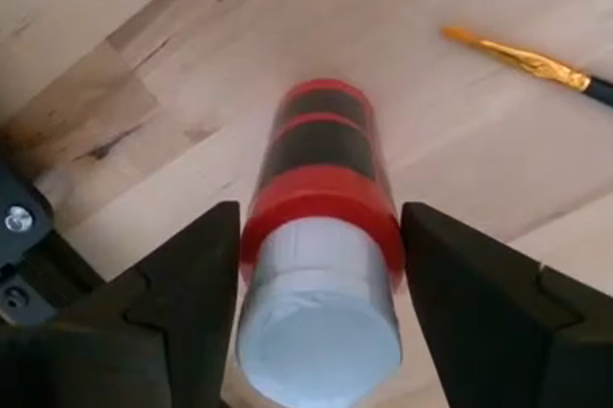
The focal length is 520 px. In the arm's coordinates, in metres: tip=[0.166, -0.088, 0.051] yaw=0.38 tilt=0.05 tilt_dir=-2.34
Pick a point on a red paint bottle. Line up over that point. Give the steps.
Red paint bottle: at (319, 207)
Spot straight below the gripper: (324, 229)
Offset right in the image ≈ -0.001 m
Offset up in the image ≈ 0.012 m
Image right, in the arm's axes = (cos(yaw), sin(yaw)) = (cos(0.38), sin(0.38)) = (0.929, 0.371)
Image up, in the arm's axes = (-sin(yaw), cos(yaw)) = (-0.371, 0.929)
Move = offset right × image right + offset up × image up = -0.001 × (0.929, 0.371) + 0.012 × (-0.371, 0.929) = (-0.005, 0.011) m
Goal = tip + move = (0.166, -0.088) + (-0.005, 0.011) = (0.161, -0.077) m
Length of the move = √((-0.005)² + 0.011²) = 0.012 m
Lined up to begin with (within 0.02 m)? 0.012 < 0.02, so yes
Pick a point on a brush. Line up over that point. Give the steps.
Brush: at (608, 87)
Spot straight below the gripper: (324, 229)
Offset right in the image ≈ 0.087 m
Offset up in the image ≈ 0.016 m
Image right, in the arm's axes = (cos(yaw), sin(yaw)) = (cos(0.38), sin(0.38)) = (0.929, 0.371)
Image up, in the arm's axes = (-sin(yaw), cos(yaw)) = (-0.371, 0.929)
Move = offset right × image right + offset up × image up = 0.087 × (0.929, 0.371) + 0.016 × (-0.371, 0.929) = (0.075, 0.047) m
Goal = tip + move = (0.166, -0.088) + (0.075, 0.047) = (0.241, -0.041) m
Length of the move = √(0.075² + 0.047²) = 0.089 m
Lined up to begin with (within 0.02 m)? 0.089 ≥ 0.02, so no
